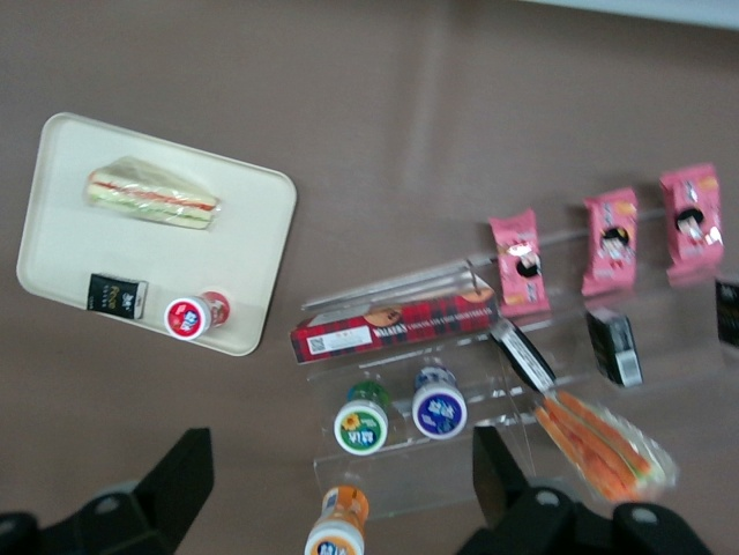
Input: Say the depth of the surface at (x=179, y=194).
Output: 24.6 in
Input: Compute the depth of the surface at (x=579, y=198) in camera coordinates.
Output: 23.0 in
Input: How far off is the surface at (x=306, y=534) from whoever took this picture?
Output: 25.8 in
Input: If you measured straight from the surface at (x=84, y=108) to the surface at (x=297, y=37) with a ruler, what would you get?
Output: 12.7 in
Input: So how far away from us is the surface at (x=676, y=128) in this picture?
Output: 22.3 in
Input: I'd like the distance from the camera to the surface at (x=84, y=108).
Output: 24.8 in
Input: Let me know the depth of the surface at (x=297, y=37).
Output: 23.5 in
